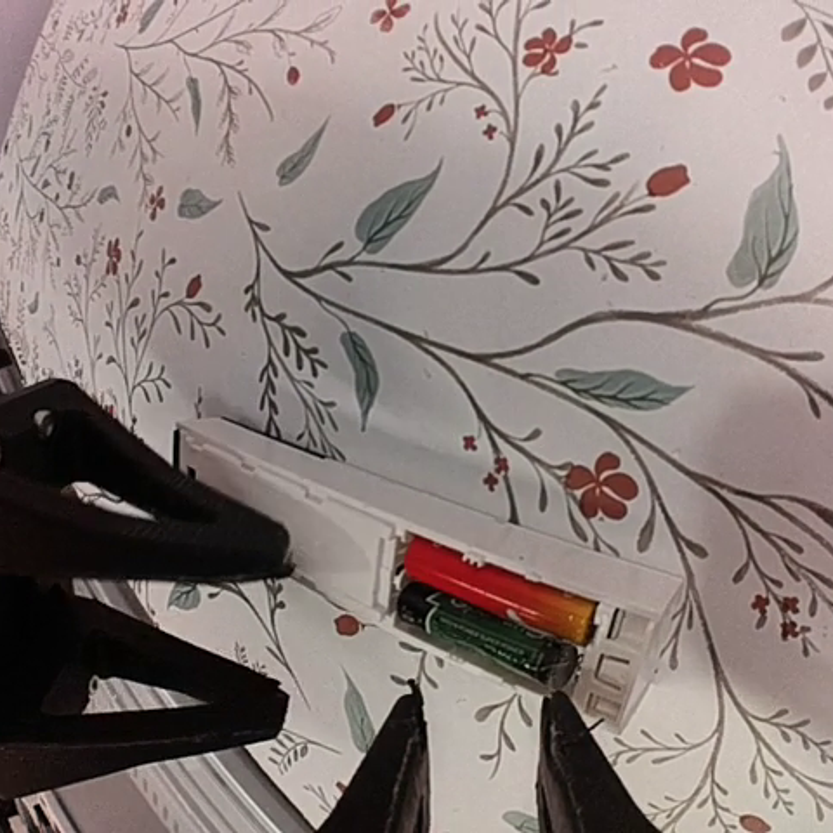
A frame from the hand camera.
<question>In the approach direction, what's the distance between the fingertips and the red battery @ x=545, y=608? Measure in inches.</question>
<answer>The gripper's remaining advance to be level with the red battery @ x=545, y=608 is 0.8 in.</answer>
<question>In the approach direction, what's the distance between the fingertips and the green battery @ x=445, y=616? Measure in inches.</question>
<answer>The gripper's remaining advance to be level with the green battery @ x=445, y=616 is 1.1 in.</answer>
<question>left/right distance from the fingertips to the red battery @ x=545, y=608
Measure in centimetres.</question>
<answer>To be in line with the red battery @ x=545, y=608, the fingertips should slide 1.3 cm right.</answer>
